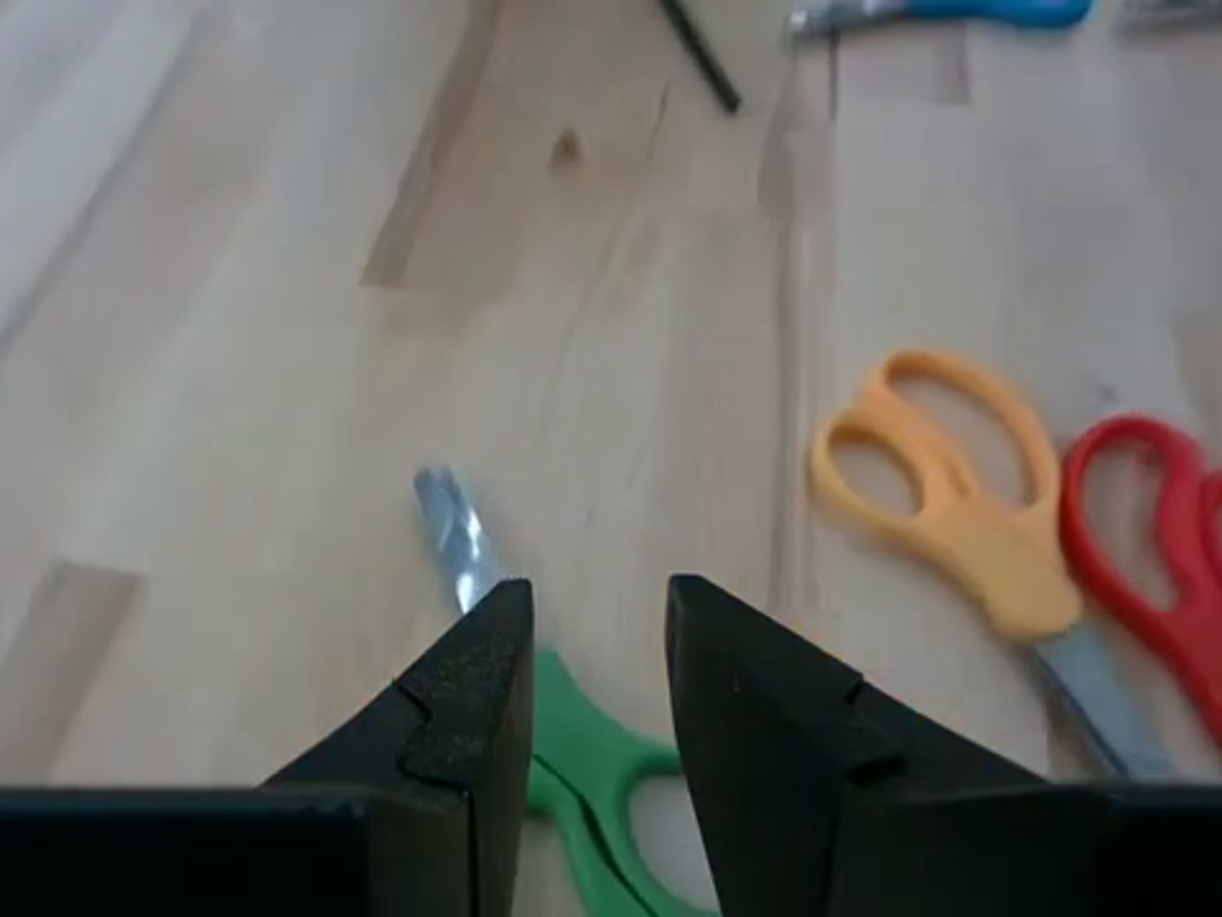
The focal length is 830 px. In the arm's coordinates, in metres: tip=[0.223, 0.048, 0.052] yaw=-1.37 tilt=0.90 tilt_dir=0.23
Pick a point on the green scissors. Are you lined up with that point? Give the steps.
Green scissors: pixel (591, 762)
Going straight down, the gripper lands at: (588, 732)
Error right in the image ≈ 0.001 m
Error up in the image ≈ -0.005 m
Image right, in the arm's axes = (cos(yaw), sin(yaw)) = (cos(-1.37), sin(-1.37)) = (0.199, -0.980)
Image up, in the arm's axes = (-sin(yaw), cos(yaw)) = (0.980, 0.199)
Move = error right · image right + error up · image up = 0.001 · (0.199, -0.980) + (-0.005) · (0.980, 0.199) = (-0.005, -0.002) m
Target = tip + move = (0.223, 0.048) + (-0.005, -0.002) = (0.218, 0.046) m
Length of the move = √((-0.005)² + (-0.002)²) = 0.005 m
Lined up (within 0.02 m)? 0.005 < 0.02, so yes
